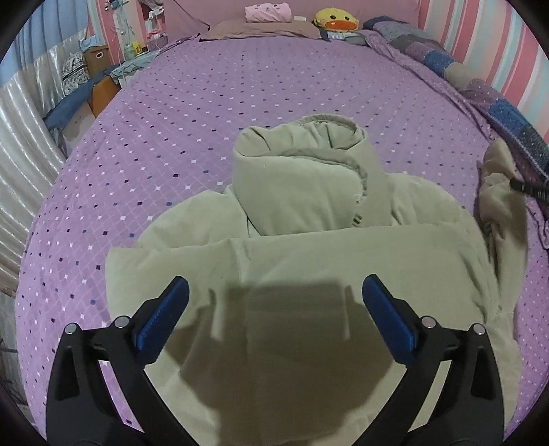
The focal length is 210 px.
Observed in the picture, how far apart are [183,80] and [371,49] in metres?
1.143

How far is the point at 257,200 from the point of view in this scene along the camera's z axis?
21.1 centimetres

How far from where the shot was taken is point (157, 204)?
0.212 meters

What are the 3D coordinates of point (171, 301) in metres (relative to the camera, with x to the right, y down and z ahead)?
(-0.046, 0.036, 0.081)

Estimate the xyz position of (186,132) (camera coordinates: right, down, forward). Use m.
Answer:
(-0.134, -0.131, 0.283)

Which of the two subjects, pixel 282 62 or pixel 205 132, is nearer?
pixel 205 132

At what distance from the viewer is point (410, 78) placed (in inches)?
23.49

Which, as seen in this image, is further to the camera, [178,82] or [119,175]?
[178,82]

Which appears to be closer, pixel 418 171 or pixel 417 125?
pixel 418 171

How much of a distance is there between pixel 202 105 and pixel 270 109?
12.6 cm

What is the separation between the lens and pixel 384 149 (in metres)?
0.282

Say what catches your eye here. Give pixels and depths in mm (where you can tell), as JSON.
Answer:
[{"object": "yellow duck toy", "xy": [335, 20]}, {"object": "big hooded jacket", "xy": [308, 247]}, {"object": "purple dotted bed", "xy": [206, 120], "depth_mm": 301}, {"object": "pink pillow", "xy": [268, 12]}]

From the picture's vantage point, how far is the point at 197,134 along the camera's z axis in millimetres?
280

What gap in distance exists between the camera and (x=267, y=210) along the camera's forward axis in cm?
20.8

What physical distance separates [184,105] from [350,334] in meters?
0.422

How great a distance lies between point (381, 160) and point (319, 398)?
0.288 metres

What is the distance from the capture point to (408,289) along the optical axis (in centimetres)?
13.2

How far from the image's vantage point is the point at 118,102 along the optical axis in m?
0.372
